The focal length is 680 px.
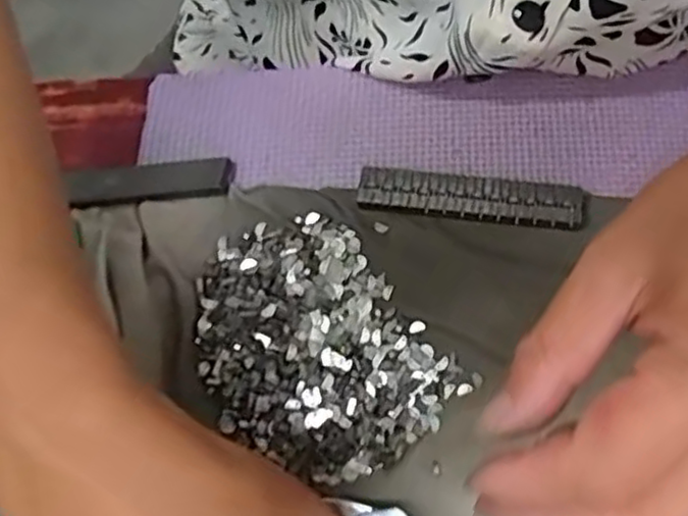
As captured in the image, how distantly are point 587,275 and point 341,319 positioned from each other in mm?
140

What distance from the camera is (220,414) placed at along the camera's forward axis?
29.1cm

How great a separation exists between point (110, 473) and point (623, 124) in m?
0.249

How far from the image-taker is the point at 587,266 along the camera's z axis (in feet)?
0.558

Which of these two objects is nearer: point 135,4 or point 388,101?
point 388,101

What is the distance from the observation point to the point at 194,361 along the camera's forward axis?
297 millimetres

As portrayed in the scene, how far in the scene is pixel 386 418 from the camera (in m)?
0.277

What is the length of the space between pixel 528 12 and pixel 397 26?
8.4 cm

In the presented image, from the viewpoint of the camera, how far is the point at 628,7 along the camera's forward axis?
0.217 meters

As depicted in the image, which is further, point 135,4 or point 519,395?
point 135,4

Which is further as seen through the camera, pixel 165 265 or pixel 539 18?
pixel 165 265

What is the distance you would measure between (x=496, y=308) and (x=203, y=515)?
0.143 m

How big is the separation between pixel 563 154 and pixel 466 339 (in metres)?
0.099

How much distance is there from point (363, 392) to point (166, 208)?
12.0 centimetres

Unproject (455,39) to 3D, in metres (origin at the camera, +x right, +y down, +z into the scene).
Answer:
(0.044, -0.087, 0.258)

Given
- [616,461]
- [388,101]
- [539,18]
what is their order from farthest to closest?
[388,101] → [539,18] → [616,461]

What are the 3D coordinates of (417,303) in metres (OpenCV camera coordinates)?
(0.033, 0.019, 0.292)

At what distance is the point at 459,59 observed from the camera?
268mm

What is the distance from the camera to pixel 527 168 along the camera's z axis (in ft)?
1.001

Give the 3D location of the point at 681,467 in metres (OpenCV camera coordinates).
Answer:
(0.073, 0.045, 0.140)

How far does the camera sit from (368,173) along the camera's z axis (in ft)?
1.001

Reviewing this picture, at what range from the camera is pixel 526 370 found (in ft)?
0.569

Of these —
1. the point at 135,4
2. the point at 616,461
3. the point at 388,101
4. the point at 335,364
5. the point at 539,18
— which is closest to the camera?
the point at 616,461
